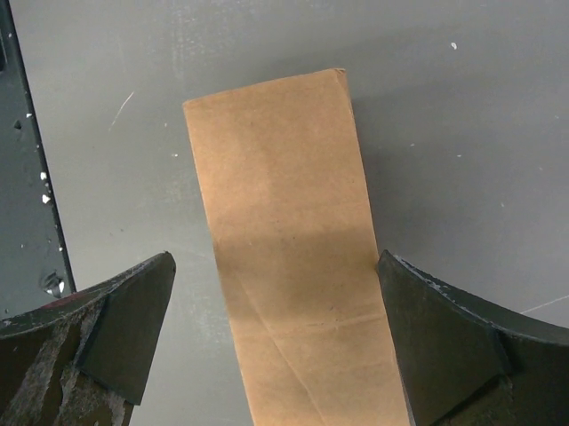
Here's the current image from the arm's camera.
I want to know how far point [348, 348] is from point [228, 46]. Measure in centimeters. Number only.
19.1

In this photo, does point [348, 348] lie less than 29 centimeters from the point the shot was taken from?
Yes

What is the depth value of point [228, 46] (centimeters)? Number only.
22.1

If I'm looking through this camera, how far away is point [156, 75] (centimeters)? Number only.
23.2

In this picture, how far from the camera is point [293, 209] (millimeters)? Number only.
149

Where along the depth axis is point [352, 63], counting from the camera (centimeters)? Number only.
21.0

